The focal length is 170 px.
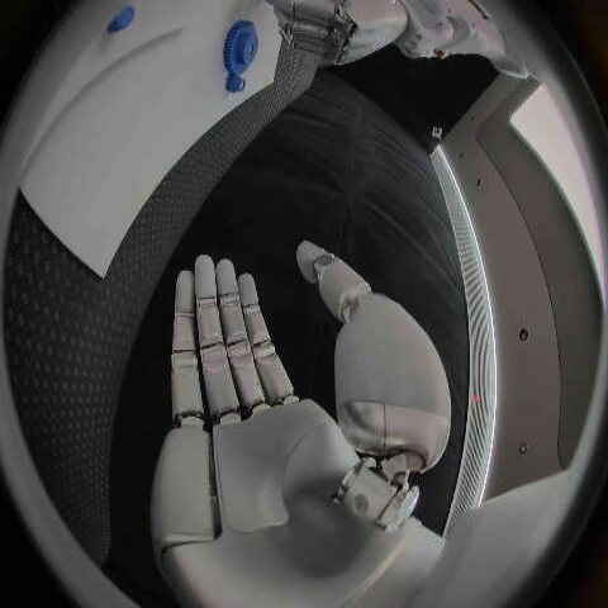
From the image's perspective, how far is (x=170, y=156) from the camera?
123mm

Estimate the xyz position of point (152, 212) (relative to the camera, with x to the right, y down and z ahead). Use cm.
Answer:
(-16.2, -8.2, 13.6)

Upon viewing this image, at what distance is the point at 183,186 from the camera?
0.172 metres

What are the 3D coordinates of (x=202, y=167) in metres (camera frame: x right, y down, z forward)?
(-0.140, -0.157, 0.192)

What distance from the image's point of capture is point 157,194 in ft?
0.434

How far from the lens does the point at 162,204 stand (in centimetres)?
14.8

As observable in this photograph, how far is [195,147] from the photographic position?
0.511 feet

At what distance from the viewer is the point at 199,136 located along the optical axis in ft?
0.494

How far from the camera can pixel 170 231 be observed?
0.183 meters

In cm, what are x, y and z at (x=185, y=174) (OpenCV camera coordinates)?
(-14.5, -13.2, 16.4)

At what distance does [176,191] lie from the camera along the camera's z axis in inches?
6.43

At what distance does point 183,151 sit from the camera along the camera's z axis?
138 millimetres
